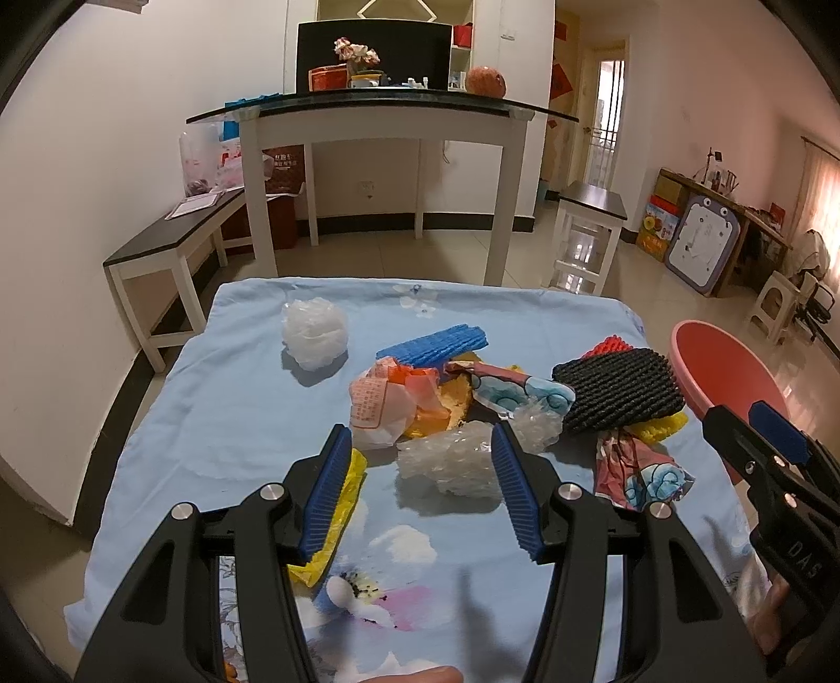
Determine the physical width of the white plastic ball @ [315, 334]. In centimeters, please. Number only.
5.8
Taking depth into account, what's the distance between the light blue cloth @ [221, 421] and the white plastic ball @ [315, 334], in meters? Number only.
0.111
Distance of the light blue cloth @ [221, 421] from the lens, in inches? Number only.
8.9
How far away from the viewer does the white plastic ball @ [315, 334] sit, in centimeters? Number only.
26.2
